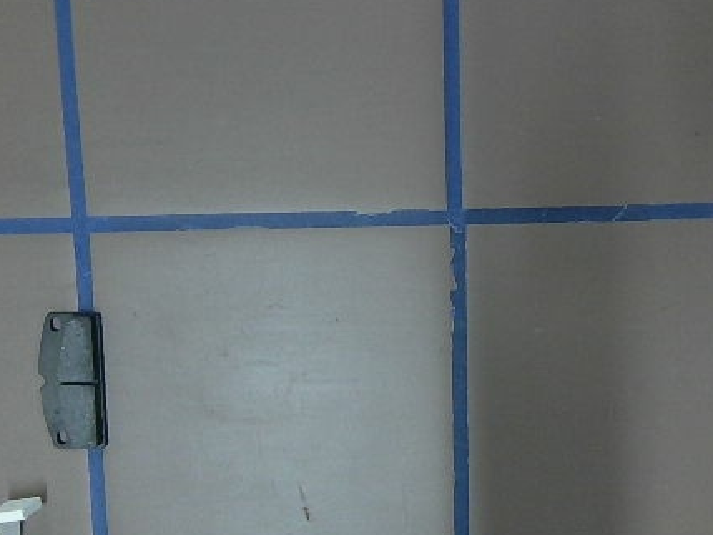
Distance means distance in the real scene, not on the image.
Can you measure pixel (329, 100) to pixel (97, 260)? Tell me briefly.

It comes to 18.2 cm.

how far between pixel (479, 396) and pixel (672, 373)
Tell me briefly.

Best guess: 12.6 cm.

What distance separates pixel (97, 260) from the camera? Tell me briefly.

It's 51.3 cm away.

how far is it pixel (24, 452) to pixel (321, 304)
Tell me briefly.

Close to 22.3 cm.

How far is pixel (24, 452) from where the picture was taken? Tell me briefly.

Its depth is about 52.8 cm.

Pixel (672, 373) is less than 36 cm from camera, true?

no

